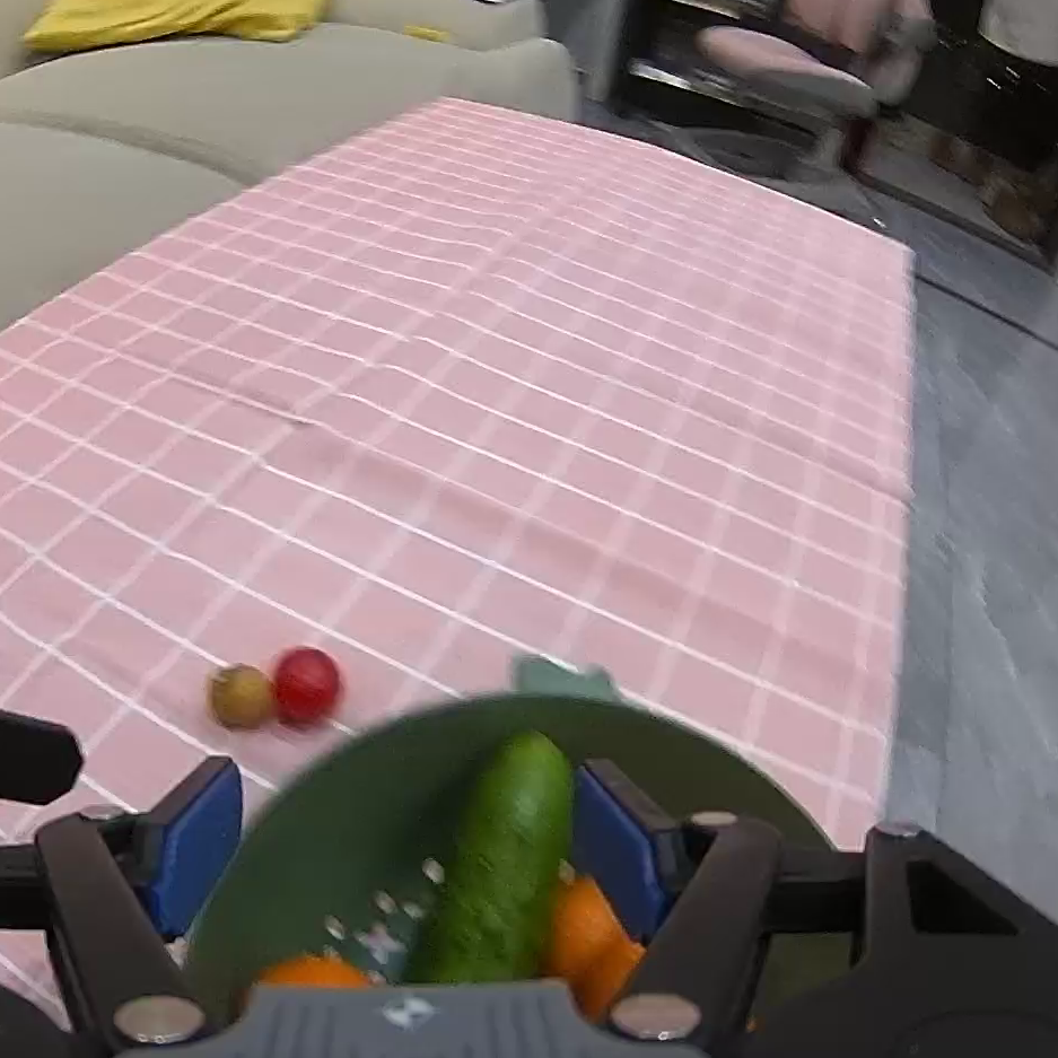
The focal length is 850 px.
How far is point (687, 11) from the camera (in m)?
2.118
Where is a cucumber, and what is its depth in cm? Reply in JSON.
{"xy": [488, 932], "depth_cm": 22.4}
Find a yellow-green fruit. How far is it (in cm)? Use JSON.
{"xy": [243, 702], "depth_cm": 31.5}
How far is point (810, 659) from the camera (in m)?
0.373
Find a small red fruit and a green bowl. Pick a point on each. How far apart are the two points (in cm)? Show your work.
Small red fruit: at (306, 682), depth ≈ 32.0 cm
Green bowl: at (331, 866), depth ≈ 25.2 cm
Offset across the image ≈ 5.2 cm
Depth offset = 32.0 − 25.2 = 6.8 cm
Total distance = √(offset across the image² + depth offset²) = √(5.2² + 6.8²) = 8.6 cm
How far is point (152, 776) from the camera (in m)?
0.309
